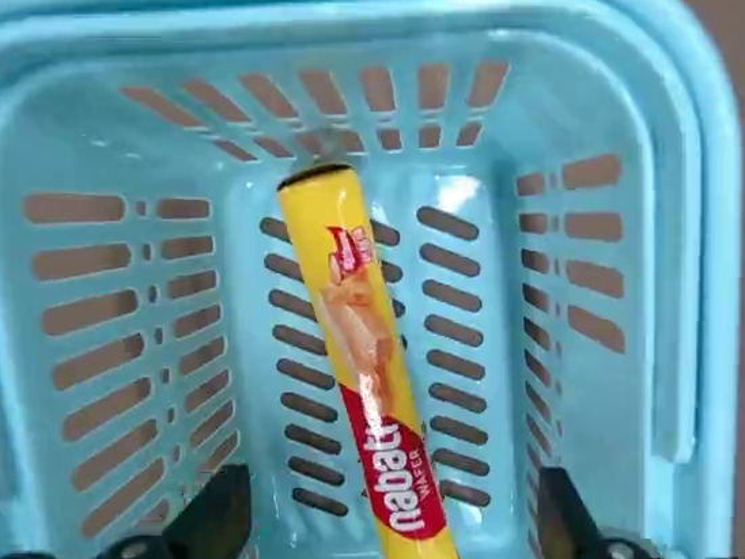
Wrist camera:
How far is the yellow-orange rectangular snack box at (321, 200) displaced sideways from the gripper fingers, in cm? left 3.6 centimetres
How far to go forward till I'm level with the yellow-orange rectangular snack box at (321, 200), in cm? about 7.3 centimetres
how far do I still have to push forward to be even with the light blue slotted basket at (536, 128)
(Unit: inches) about 3.2 inches
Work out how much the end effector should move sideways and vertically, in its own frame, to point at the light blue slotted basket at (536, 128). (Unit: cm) right 5.3 centimetres and up 11.6 centimetres
